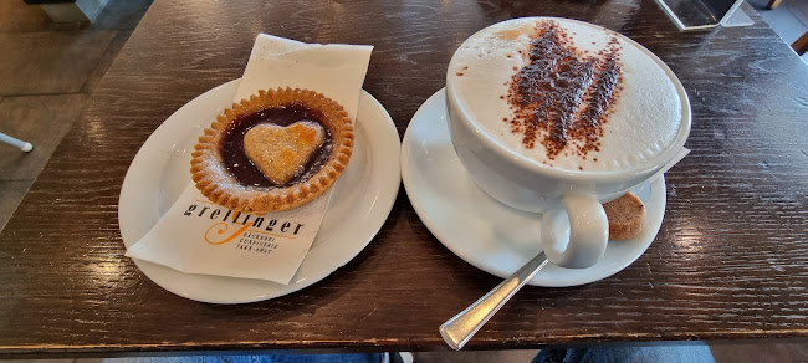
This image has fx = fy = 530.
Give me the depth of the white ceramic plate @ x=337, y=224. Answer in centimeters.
31.0

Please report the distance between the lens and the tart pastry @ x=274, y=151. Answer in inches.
13.1

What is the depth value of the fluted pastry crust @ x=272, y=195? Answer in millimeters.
309

